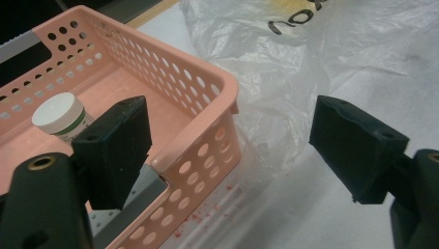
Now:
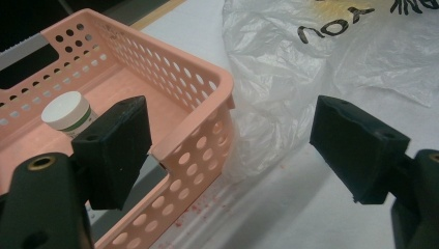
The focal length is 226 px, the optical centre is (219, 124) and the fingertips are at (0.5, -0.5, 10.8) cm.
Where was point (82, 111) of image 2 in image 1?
[75, 114]
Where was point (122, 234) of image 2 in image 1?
out of view
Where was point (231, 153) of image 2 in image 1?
[233, 158]
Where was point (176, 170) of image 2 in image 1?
[176, 180]
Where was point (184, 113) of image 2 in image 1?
[183, 116]
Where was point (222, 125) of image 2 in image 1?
[224, 130]
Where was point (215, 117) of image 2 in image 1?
[218, 123]
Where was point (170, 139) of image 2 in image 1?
[170, 149]
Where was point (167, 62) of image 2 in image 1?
[165, 63]
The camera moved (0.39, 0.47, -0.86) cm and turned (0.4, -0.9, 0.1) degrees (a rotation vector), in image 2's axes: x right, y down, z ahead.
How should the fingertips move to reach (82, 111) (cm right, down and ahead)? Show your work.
In image 1: (75, 114)
Lens distortion: small
Without the rotation = (75, 114) rotated by (-0.4, 0.9, -0.1) degrees = (80, 116)
Parallax in y = 116 - 111 = 5 px, too small to triangulate
Depth ≈ 21.2 cm
Right of the camera = (x - centre x) * depth / focal length = (82 - 219) * 21.2 / 226 = -12.9 cm
Down from the camera = (y - centre y) * depth / focal length = (111 - 124) * 21.2 / 226 = -1.2 cm
From the fingertips = (right, down, depth) - fingertips = (-12.9, -1.2, 21.2) - (0.5, -0.5, 10.8) = (-13.4, -0.7, 10.4) cm
Would closing now pinch that exact spot? no
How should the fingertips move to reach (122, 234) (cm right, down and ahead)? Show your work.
In image 1: out of view, so can't triangulate
Depth ≈ 13.0 cm
Right of the camera = (x - centre x) * depth / focal length = (122 - 219) * 13.0 / 226 = -5.6 cm
Down from the camera = (y - centre y) * depth / focal length = (234 - 124) * 13.0 / 226 = 6.3 cm
From the fingertips = (right, down, depth) - fingertips = (-5.6, 6.3, 13.0) - (0.5, -0.5, 10.8) = (-6.1, 6.8, 2.2) cm
Would closing now pinch that exact spot? no
